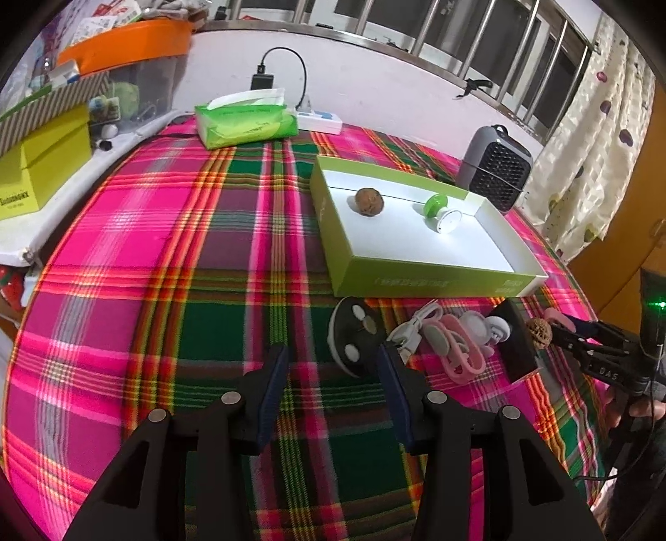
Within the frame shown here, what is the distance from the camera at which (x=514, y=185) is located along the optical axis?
0.30 metres

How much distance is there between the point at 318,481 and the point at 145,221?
8.49 inches

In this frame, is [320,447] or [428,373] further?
[428,373]

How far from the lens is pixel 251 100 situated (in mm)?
272

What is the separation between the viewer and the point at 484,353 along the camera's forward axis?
0.16m

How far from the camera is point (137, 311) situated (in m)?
0.12

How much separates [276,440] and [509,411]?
3.85 inches

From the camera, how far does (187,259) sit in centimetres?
15.4

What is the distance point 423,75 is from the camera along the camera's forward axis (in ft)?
1.39

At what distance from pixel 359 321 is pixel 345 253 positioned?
0.129ft

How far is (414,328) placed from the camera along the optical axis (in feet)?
0.48

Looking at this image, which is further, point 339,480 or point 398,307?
point 398,307

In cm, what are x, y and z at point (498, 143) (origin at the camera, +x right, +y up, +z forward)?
(23.6, 19.9, 26.9)

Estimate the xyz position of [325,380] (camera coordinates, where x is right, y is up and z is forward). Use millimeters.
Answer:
(-4, -51, 127)

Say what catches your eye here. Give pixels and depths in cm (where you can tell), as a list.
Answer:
- orange-lidded bin (125, 42)
- black disc (352, 339): 12.4 cm
- green tissue pack (246, 121): 27.8 cm
- power strip (319, 121): 38.1 cm
- pink-and-white gadget (458, 348): 13.9 cm
- green-walled white tray (421, 281): 16.3 cm

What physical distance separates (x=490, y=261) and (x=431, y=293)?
5.24 inches

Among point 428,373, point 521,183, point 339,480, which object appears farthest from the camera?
point 521,183

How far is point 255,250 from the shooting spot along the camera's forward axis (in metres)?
0.17
